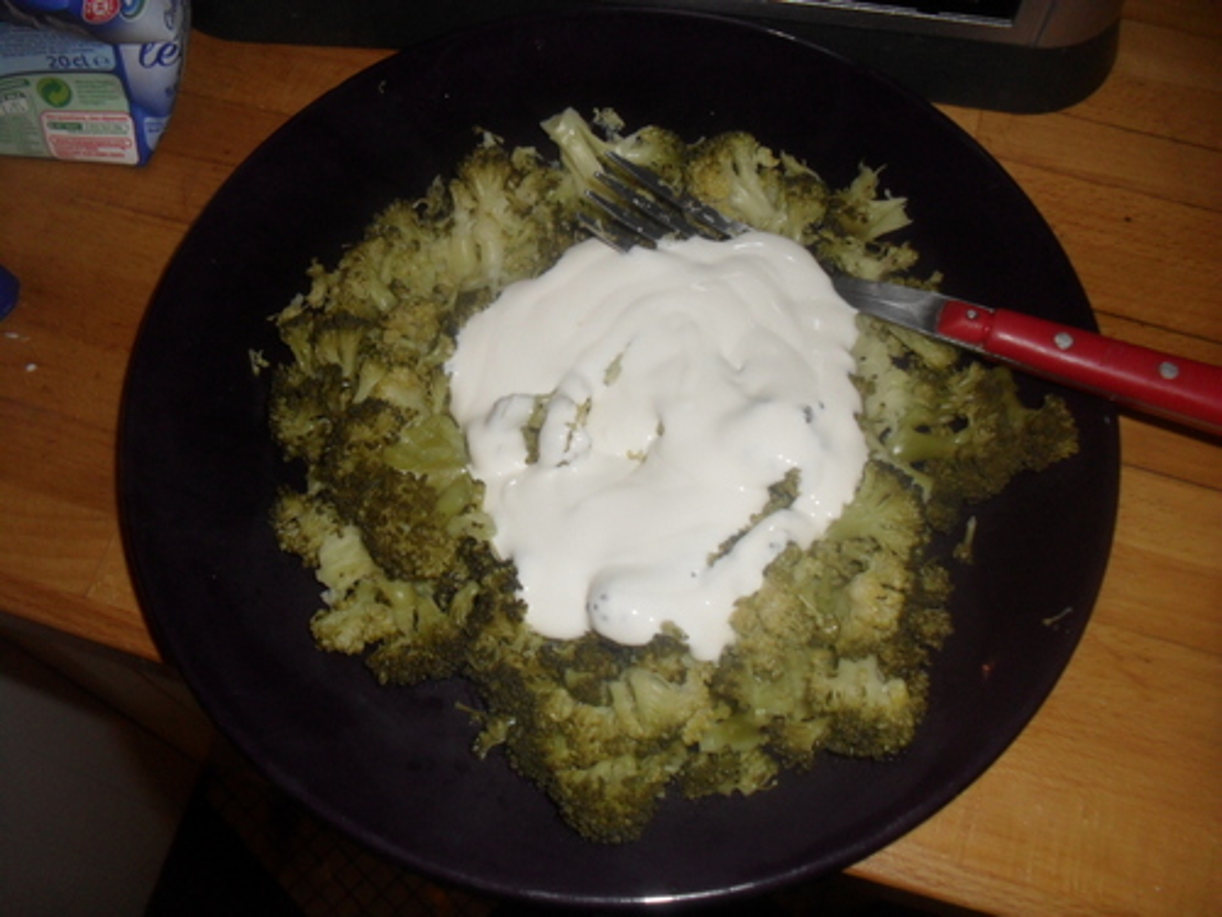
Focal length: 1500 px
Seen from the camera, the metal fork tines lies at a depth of 443 mm.
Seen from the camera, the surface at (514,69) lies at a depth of 459 mm.
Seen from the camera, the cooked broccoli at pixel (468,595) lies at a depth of 415 mm.
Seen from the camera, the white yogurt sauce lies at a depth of 414 mm.
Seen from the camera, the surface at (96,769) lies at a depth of 591 mm.
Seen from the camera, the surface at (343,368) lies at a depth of 432 mm.
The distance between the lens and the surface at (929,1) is 467 mm.
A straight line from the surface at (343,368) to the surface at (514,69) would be 107 mm long.
